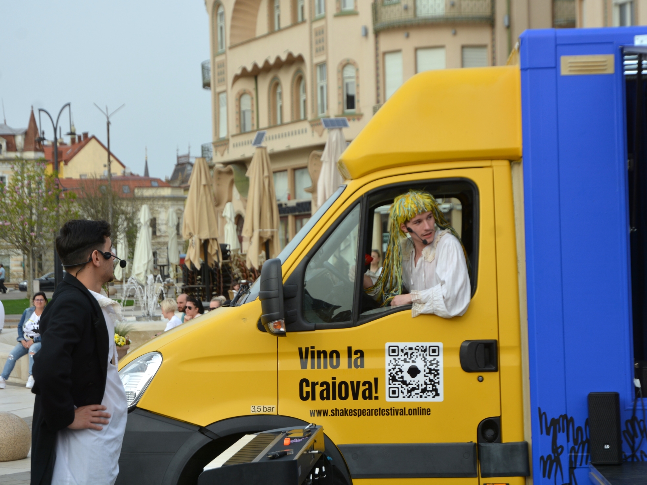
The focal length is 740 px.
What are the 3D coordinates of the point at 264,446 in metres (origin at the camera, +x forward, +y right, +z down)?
(3.47, -0.28, 0.97)

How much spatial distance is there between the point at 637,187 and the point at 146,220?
80.3 feet

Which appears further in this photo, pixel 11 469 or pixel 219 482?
pixel 11 469

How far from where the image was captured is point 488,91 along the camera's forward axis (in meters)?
4.25

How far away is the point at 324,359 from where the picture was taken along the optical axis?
4.15 meters

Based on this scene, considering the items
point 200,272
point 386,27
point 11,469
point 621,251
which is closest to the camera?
point 621,251

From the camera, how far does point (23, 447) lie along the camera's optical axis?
7997 millimetres

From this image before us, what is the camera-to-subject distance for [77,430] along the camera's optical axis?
3304 millimetres

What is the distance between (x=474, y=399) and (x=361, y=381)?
2.07 ft

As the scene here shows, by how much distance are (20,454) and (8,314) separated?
76.3 ft

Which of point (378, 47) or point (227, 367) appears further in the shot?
point (378, 47)

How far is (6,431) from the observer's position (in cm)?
787

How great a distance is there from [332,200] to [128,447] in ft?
6.10

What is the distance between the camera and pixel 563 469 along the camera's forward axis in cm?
401

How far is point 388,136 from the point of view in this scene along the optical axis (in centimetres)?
432

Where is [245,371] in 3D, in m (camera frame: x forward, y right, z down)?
(4.16, -0.44, 0.73)

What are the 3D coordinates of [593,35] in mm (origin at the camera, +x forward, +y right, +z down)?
(4102, 1490, -1146)

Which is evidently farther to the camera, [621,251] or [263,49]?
[263,49]

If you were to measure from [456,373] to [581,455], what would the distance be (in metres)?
0.79

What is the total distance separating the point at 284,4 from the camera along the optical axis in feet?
121

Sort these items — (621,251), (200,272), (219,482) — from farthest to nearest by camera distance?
(200,272) > (621,251) > (219,482)

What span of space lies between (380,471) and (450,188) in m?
1.69

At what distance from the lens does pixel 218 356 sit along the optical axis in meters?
4.17
